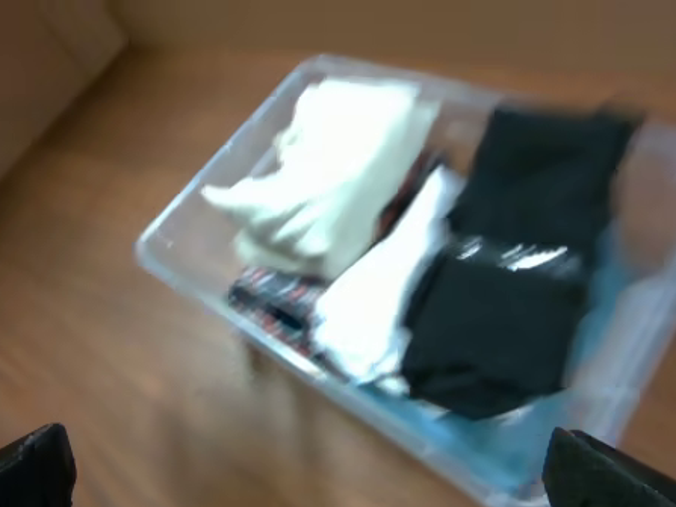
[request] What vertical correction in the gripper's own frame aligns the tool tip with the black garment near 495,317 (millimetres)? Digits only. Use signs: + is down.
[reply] 86
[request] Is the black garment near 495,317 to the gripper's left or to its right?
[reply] right
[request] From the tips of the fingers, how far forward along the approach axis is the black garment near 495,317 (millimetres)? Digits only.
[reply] 202
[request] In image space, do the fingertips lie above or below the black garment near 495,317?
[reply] below
